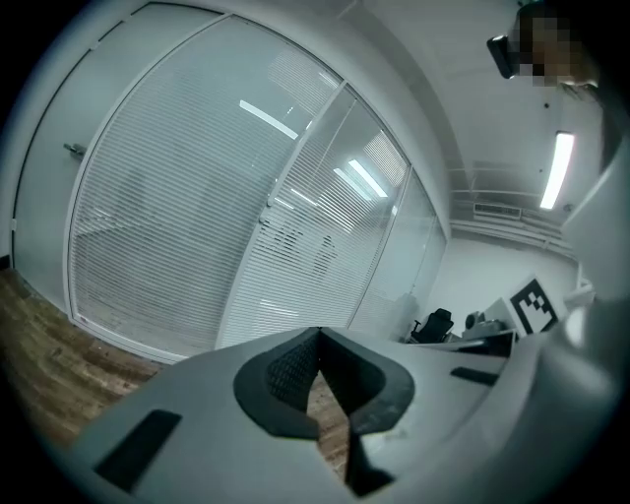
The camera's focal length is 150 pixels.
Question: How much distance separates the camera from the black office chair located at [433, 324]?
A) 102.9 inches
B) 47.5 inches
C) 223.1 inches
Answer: A

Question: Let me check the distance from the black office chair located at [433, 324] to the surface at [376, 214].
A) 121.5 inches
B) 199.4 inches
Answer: A

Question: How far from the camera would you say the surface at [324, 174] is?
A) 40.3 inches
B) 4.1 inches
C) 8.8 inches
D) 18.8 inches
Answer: A

